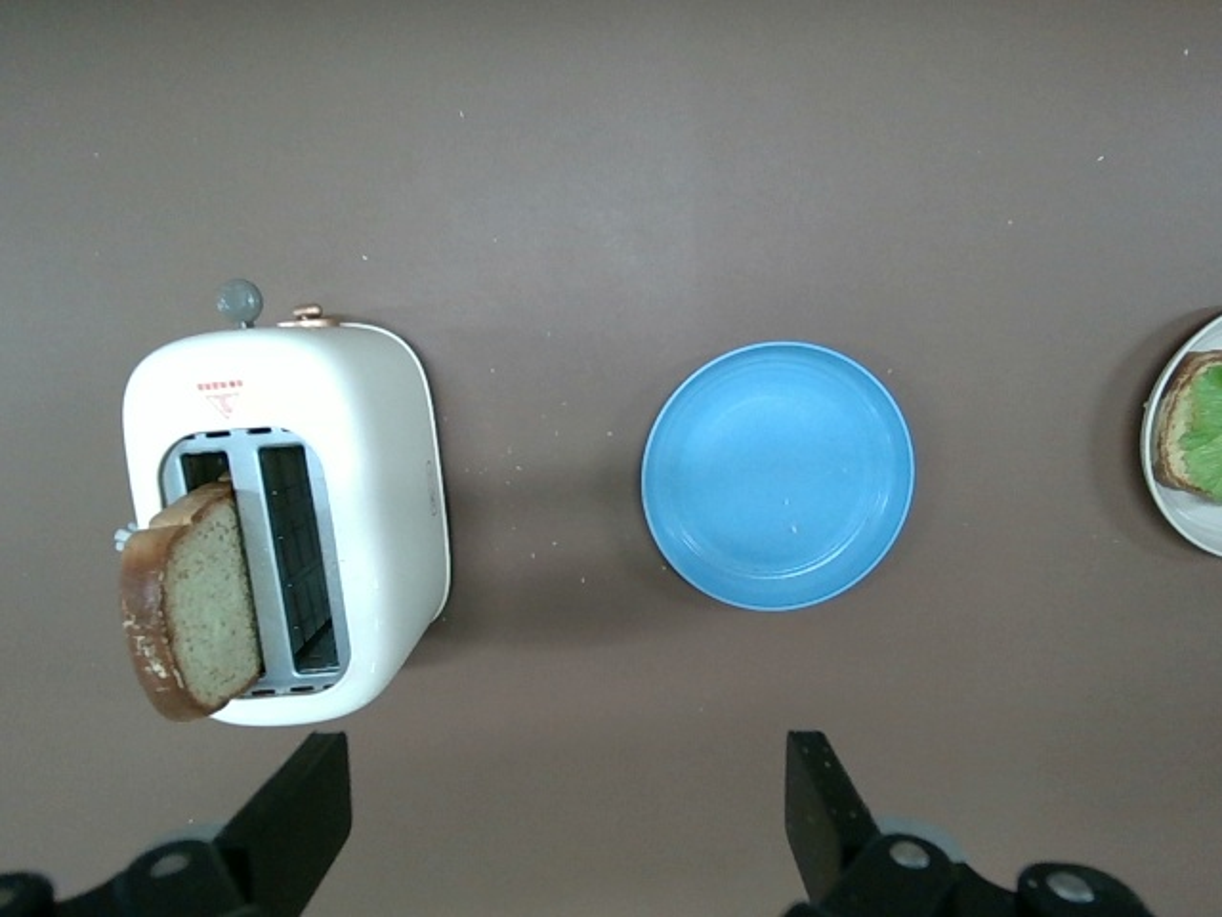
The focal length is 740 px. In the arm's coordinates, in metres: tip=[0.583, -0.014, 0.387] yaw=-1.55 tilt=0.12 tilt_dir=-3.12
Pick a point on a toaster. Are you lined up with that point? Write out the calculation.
Toaster: pixel (308, 409)
Spot straight below the gripper: (603, 443)
Offset right in the image: about -0.150 m
Offset up in the image: about 0.049 m
Image right, in the arm's axes = (cos(yaw), sin(yaw)) = (cos(-1.55), sin(-1.55)) = (0.021, -1.000)
Image up, in the arm's axes = (-sin(yaw), cos(yaw)) = (1.000, 0.021)
Move = offset right * image right + offset up * image up = -0.150 * (0.021, -1.000) + 0.049 * (1.000, 0.021) = (0.046, 0.151) m
Target = tip + move = (0.583, -0.014) + (0.046, 0.151) = (0.629, 0.137) m
Length of the move = sqrt(0.046^2 + 0.151^2) = 0.158 m
Lined up (within 0.02 m)? 0.158 >= 0.02, so no
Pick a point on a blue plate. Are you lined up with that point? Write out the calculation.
Blue plate: pixel (778, 472)
Spot straight below the gripper: (603, 443)
Offset right in the image: about 0.131 m
Offset up in the image: about -0.024 m
Image right, in the arm's axes = (cos(yaw), sin(yaw)) = (cos(-1.55), sin(-1.55)) = (0.021, -1.000)
Image up, in the arm's axes = (-sin(yaw), cos(yaw)) = (1.000, 0.021)
Move = offset right * image right + offset up * image up = 0.131 * (0.021, -1.000) + (-0.024) * (1.000, 0.021) = (-0.021, -0.132) m
Target = tip + move = (0.583, -0.014) + (-0.021, -0.132) = (0.562, -0.146) m
Length of the move = sqrt((-0.021)^2 + (-0.132)^2) = 0.134 m
Lined up (within 0.02 m)? 0.134 >= 0.02, so no
